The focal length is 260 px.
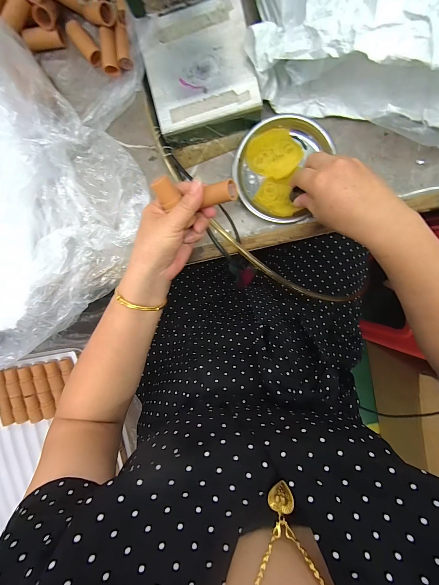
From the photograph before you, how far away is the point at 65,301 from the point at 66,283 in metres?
0.02

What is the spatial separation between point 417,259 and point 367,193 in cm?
7.8

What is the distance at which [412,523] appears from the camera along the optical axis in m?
0.16

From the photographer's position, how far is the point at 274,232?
34.6 centimetres

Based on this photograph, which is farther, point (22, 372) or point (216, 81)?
point (22, 372)

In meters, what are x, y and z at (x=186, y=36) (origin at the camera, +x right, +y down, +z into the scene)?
(-0.038, -0.291, 0.299)

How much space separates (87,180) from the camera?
1.125 ft

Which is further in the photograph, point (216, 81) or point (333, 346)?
point (333, 346)

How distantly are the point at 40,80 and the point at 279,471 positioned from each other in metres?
0.46

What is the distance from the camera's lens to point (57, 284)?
1.064ft

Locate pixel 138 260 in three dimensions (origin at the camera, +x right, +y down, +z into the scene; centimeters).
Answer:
(-8.6, -3.3, 27.8)

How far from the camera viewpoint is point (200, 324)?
41.2 centimetres

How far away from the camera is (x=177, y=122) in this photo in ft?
1.02

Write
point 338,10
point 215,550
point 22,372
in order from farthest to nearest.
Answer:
point 22,372 > point 338,10 > point 215,550

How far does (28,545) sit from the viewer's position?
0.593 ft

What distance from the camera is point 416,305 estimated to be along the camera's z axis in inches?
10.40

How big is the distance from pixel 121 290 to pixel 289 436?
8.47 inches

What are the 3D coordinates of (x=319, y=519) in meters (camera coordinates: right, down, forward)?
(0.059, 0.134, 0.155)

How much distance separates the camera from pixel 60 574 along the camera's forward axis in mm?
135

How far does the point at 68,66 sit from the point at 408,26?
397mm

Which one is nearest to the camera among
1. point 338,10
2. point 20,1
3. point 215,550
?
point 215,550

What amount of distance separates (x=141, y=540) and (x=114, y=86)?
0.48m

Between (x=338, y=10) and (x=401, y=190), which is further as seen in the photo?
(x=401, y=190)
